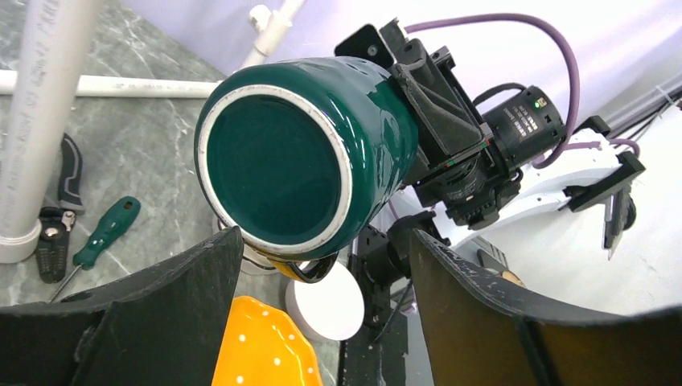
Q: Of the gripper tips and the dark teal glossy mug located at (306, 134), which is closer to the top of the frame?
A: the dark teal glossy mug located at (306, 134)
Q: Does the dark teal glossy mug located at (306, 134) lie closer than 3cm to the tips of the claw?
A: no
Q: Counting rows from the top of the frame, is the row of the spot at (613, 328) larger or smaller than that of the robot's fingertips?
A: larger
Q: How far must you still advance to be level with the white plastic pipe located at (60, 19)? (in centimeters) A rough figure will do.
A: 8cm
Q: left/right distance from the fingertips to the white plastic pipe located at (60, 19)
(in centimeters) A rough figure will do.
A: left: 12cm
